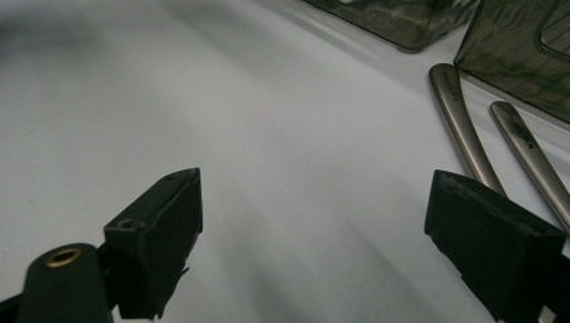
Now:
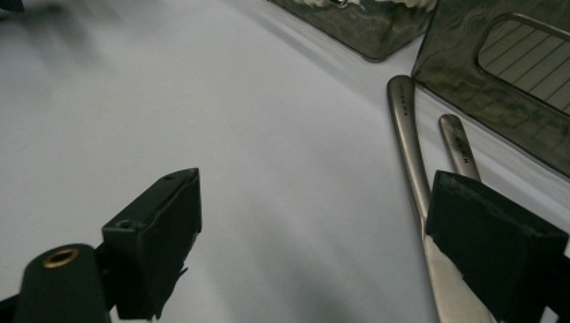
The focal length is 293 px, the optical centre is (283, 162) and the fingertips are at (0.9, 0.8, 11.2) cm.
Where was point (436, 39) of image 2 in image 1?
[486, 23]
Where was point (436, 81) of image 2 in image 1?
[483, 68]
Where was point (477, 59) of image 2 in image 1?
[541, 36]
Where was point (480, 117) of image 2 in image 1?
[537, 103]
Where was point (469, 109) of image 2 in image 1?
[523, 96]
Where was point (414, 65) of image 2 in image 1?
[458, 52]
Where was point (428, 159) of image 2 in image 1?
[485, 144]
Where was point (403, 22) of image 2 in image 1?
[442, 13]
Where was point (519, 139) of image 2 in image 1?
out of view
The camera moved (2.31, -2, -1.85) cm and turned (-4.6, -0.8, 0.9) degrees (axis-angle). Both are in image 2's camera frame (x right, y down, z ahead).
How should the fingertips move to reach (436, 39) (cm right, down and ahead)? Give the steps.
In image 1: (486, 23)
Lens distortion: small
Without the rotation = (486, 23) rotated by (4.6, 0.8, -0.9) degrees = (499, -12)
Shift in x = 499 − 436 = 63 px
Pixels from centre = 499 − 283 = 216 px
Depth = (focal length × move right − pixels from centre × move ahead) ÷ shift = (293 × 2.31 − 216 × (-1.85)) ÷ 63 = (676.83 − (-399.6)) ÷ 63 = 1076.43 ÷ 63 = 17.1 cm
Right of the camera = (x − centre x) × depth ÷ focal length = (436 − 283) × 17.1 ÷ 293 = 8.9 cm
Down from the camera = (y − centre y) × depth ÷ focal length = (39 − 162) × 17.1 ÷ 293 = -7.2 cm
From the fingertips = (right, down, depth) − fingertips = (8.9, -7.2, 17.1) − (0.9, 0.8, 11.2) = (8.0, -8.0, 5.9) cm
Is that point where the fingertips would close? no
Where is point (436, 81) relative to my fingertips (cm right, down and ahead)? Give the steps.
In image 1: (483, 68)
Lens distortion: small
Without the rotation = (483, 68) rotated by (4.6, 0.8, -0.9) degrees = (494, 37)
Shift in x = 494 − 436 = 58 px
Pixels from centre = 494 − 283 = 211 px
Depth = (focal length × move right − pixels from centre × move ahead) ÷ shift = (293 × 2.31 − 211 × (-1.85)) ÷ 58 = (676.83 − (-390.35)) ÷ 58 = 1067.18 ÷ 58 = 18.4 cm
Right of the camera = (x − centre x) × depth ÷ focal length = (436 − 283) × 18.4 ÷ 293 = 9.6 cm
Down from the camera = (y − centre y) × depth ÷ focal length = (81 − 162) × 18.4 ÷ 293 = -5.1 cm
From the fingertips = (right, down, depth) − fingertips = (9.6, -5.1, 18.4) − (0.9, 0.8, 11.2) = (8.7, -5.9, 7.2) cm
Is that point where the fingertips would close? no
